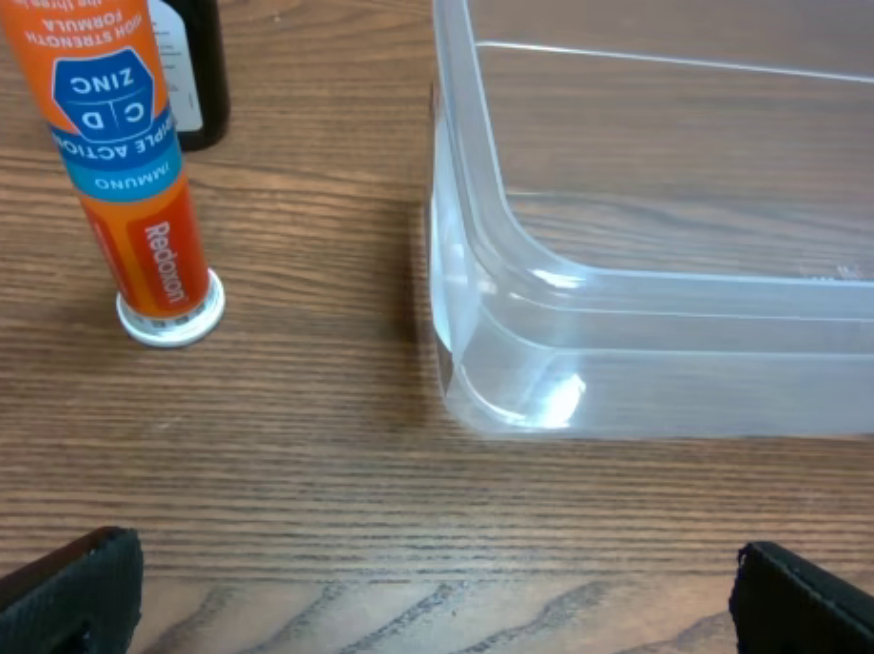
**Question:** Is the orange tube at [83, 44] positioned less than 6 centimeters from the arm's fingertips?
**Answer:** no

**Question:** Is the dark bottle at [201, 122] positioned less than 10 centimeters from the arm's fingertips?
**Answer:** no

